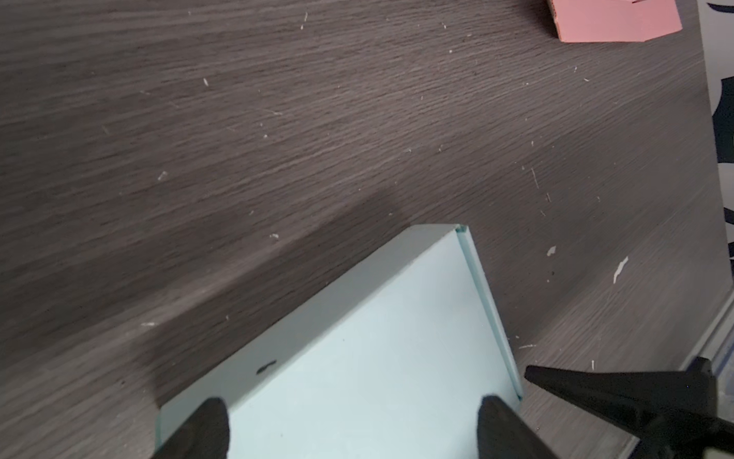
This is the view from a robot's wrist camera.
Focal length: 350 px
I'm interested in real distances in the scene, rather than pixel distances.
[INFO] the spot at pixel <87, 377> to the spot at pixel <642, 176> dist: 46.2 cm
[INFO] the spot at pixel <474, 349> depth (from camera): 18.0 cm
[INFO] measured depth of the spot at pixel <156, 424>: 14.0 cm
